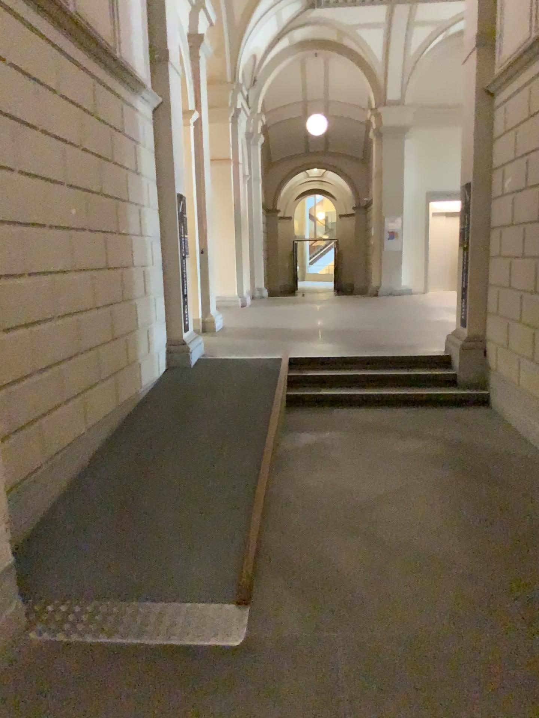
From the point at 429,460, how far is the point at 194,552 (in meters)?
2.12

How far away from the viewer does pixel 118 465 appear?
13.3 feet

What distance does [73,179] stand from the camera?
394cm

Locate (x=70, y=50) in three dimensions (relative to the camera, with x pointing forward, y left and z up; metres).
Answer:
(3.95, 1.32, 2.00)

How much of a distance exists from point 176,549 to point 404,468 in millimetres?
1906

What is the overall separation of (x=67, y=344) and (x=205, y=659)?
7.24ft

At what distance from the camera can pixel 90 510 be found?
11.4ft

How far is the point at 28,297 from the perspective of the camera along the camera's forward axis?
3271 mm

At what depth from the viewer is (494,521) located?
11.2 feet

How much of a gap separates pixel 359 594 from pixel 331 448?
203 centimetres

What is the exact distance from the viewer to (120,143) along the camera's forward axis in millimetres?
4980

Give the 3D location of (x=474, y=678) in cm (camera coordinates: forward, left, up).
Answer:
(218, -76, -120)

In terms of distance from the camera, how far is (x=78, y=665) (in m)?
2.30

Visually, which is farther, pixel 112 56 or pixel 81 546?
pixel 112 56

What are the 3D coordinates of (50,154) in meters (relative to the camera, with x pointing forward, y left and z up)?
(3.60, 1.32, 1.19)

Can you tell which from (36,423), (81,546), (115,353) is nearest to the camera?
(81,546)

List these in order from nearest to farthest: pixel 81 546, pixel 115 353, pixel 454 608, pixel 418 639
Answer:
1. pixel 418 639
2. pixel 454 608
3. pixel 81 546
4. pixel 115 353

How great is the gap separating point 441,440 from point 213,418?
1881 mm

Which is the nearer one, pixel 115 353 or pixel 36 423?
pixel 36 423

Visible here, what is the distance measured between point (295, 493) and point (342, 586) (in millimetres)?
1105

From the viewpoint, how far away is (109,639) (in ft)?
8.04

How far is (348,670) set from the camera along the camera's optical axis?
2.26 m
